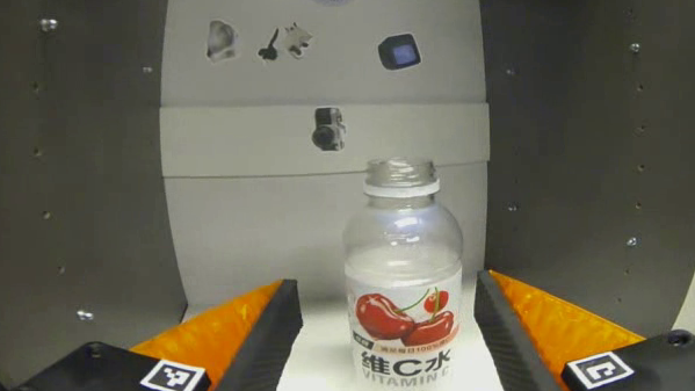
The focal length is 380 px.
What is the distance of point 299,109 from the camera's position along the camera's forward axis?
35.0 centimetres

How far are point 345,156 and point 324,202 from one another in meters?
0.06

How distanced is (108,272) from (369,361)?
0.577 feet

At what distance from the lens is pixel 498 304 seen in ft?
0.42

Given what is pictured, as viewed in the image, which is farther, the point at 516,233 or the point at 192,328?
the point at 516,233

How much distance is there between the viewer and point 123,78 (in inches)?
9.33

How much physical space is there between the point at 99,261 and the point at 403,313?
186mm

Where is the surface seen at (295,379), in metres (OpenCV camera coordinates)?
(-0.045, 0.172, 0.267)

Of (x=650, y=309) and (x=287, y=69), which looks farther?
(x=287, y=69)

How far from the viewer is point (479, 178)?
0.40m

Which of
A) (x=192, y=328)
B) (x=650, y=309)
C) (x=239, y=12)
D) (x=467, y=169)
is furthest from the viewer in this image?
(x=467, y=169)

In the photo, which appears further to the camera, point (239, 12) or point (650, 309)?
point (239, 12)

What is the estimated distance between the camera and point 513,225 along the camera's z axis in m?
0.37

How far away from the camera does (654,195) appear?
0.629 ft

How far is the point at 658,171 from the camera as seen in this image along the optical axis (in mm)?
186

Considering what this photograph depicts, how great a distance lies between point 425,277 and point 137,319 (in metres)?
0.22

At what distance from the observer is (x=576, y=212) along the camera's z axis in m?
0.28

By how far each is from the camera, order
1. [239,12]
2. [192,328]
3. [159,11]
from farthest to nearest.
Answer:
[239,12] → [159,11] → [192,328]

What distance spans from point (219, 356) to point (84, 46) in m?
0.20

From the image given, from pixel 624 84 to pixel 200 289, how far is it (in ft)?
1.46

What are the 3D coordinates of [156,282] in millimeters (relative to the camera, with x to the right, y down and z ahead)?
(-171, 97, 299)

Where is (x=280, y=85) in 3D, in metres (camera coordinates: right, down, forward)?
(-0.067, -0.118, 0.346)

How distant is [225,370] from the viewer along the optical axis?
0.10 meters
